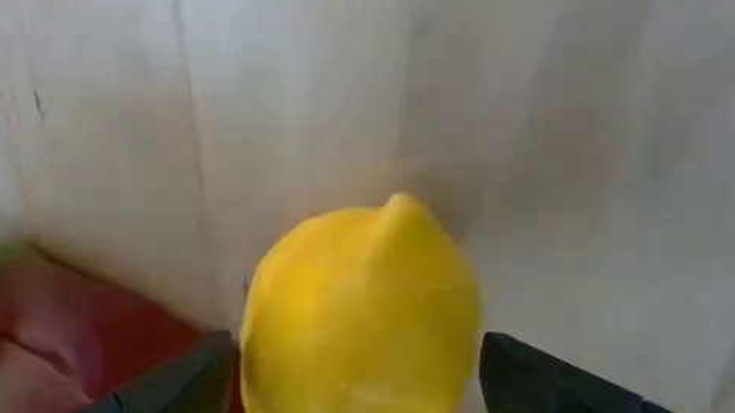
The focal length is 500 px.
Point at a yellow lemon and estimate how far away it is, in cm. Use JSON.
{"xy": [358, 333], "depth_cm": 8.9}
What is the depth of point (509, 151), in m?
0.114
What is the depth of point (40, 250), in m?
0.131
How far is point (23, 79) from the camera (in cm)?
11.0
